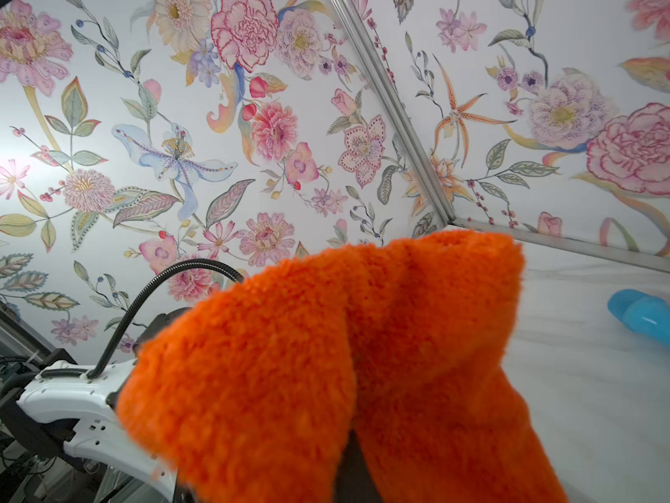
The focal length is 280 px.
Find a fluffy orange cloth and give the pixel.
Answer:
(346,370)

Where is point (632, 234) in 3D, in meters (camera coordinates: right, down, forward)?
(0.484, -0.028, 0.521)

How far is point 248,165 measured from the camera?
2.239ft

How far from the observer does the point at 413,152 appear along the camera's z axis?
0.81 metres

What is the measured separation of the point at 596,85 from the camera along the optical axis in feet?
1.41

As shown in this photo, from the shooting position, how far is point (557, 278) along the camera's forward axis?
548 millimetres

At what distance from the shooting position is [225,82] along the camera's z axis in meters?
0.62

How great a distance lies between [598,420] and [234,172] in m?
0.74

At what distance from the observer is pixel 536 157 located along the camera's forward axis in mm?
569

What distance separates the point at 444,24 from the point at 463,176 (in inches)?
12.99

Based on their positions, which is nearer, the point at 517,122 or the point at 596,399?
the point at 596,399

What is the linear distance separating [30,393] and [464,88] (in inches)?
32.77

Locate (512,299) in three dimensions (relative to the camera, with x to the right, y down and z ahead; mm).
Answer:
(49, 12, 85)

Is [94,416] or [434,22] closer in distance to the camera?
[94,416]

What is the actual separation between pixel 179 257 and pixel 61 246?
249mm

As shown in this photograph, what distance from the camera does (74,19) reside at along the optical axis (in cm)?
49.4

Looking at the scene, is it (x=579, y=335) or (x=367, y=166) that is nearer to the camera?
(x=579, y=335)

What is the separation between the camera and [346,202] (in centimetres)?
80.1
